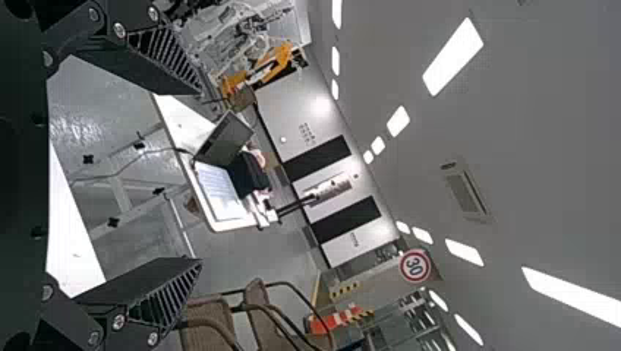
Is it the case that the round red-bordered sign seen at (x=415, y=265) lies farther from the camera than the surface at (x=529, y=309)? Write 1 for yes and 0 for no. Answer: 1
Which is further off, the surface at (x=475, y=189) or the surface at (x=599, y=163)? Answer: The surface at (x=475, y=189).
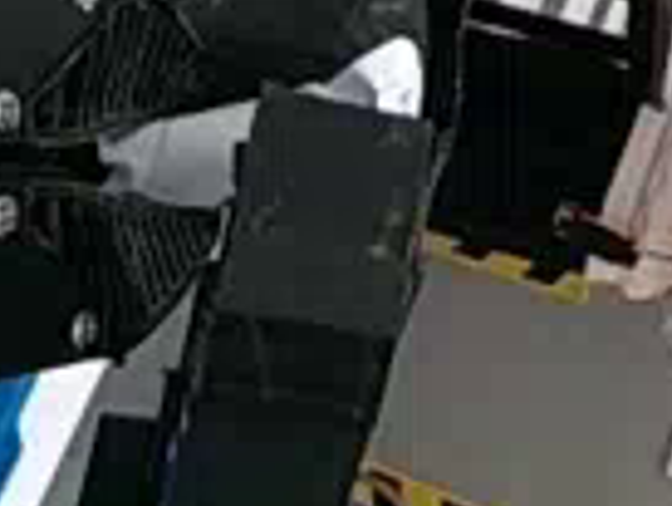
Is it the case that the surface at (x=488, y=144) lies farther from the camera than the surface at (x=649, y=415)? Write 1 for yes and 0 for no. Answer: 0
